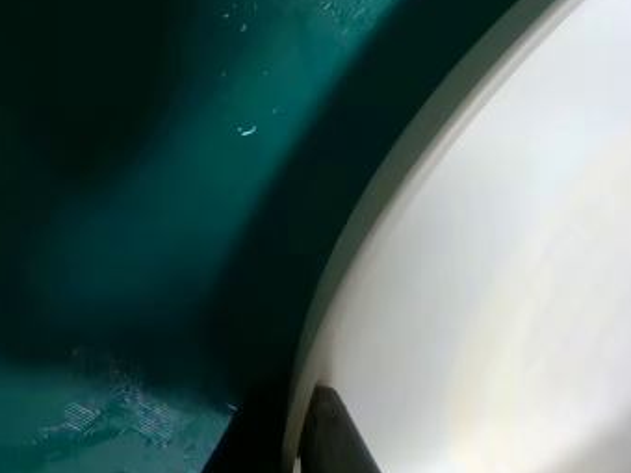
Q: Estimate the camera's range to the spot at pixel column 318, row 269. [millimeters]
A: approximately 85mm
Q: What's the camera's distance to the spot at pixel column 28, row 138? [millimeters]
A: approximately 67mm
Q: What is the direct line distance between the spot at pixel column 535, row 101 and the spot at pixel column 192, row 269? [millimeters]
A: approximately 51mm
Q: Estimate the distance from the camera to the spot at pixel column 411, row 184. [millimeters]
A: approximately 81mm
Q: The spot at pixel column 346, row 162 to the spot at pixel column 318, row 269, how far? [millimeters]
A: approximately 16mm
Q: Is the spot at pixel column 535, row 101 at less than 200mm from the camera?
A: yes
